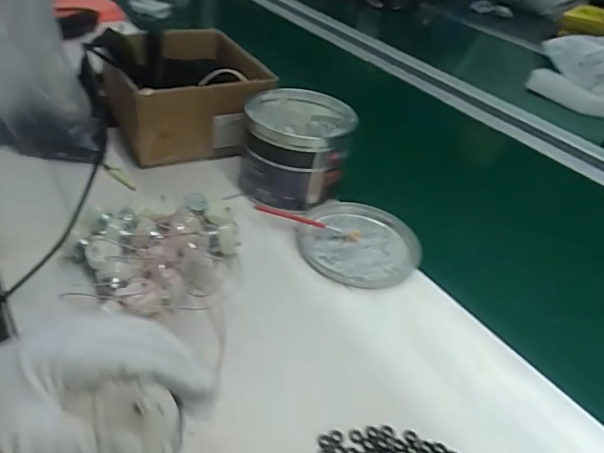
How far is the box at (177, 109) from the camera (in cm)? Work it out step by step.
Opposite edges: (103, 84), (278, 84)
Actual span ≈ 24.7 cm
Span in pixels = 278 - 103 = 175 px
Focal length ≈ 490 px
Distance from the camera = focal length × actual span / span in pixels = 490 × 24.7 / 175 = 69.2 cm
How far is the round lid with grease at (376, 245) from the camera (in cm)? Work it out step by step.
Opposite edges: (297, 225), (418, 265)
Actual span ≈ 14.3 cm
Span in pixels = √((418 - 297)² + (265 - 225)²) = 127 px
Distance from the camera = focal length × actual span / span in pixels = 490 × 14.3 / 127 = 55.2 cm
